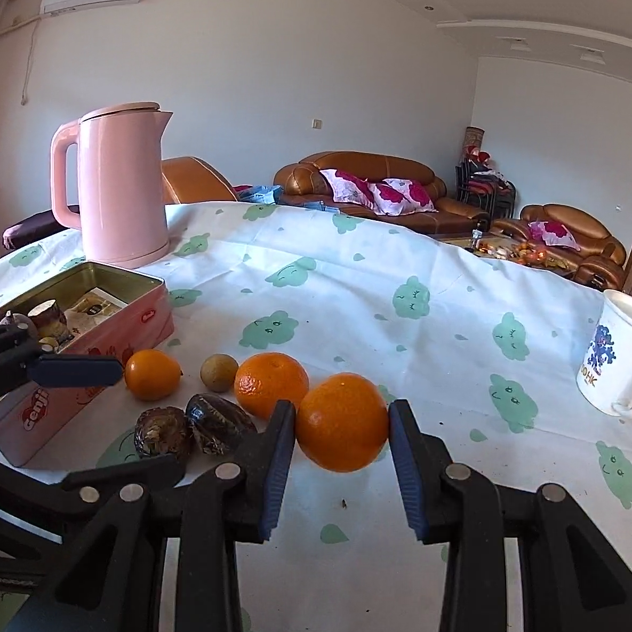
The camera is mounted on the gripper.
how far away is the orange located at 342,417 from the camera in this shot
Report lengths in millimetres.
Estimated at 110 mm.
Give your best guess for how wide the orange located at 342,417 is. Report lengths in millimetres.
Close to 35 mm.
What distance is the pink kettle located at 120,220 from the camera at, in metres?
0.347 m or so.
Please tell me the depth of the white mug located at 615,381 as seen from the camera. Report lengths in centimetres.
That's 21.3 cm.
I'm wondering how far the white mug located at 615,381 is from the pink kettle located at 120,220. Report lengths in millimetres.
Roughly 584 mm.
